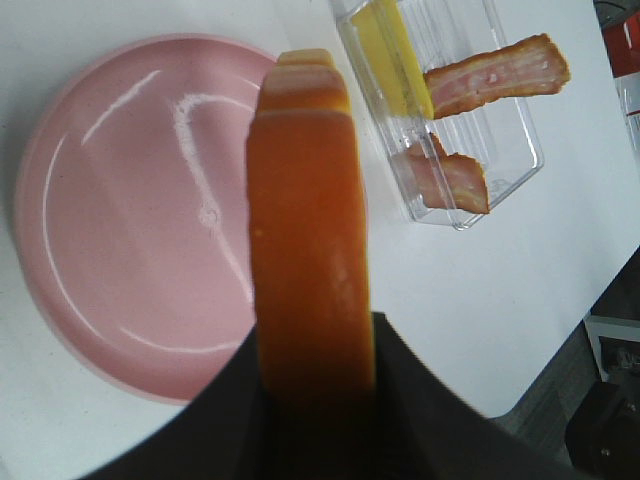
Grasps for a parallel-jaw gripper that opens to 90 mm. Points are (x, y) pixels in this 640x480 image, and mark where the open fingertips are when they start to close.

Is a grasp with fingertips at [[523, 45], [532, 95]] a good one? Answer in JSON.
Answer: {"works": false, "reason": "too_narrow"}

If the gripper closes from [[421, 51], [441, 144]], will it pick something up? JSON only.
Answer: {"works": false, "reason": "misses"}

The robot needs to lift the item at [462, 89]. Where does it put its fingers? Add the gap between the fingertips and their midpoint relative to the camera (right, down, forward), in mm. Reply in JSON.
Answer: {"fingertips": [[516, 35], [538, 104]], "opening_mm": 60, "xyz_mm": [175, -123, 416]}

